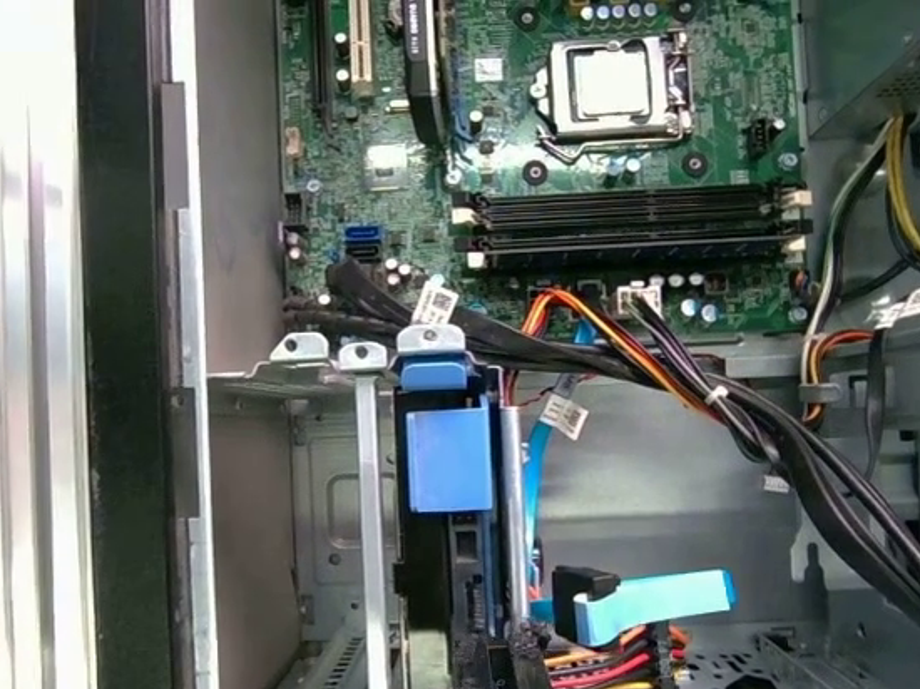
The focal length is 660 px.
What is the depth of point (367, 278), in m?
0.25
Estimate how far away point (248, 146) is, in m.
0.27
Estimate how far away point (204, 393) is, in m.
0.16
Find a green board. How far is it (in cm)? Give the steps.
Pixel: (743, 57)
Edge pixels: (285, 161), (798, 161)
Span in pixels = 798 - 285 = 513 px
Real span ≈ 24.2 cm
Depth = focal length × real span / span in pixels = 660 × 24.2 / 513 = 31.1 cm
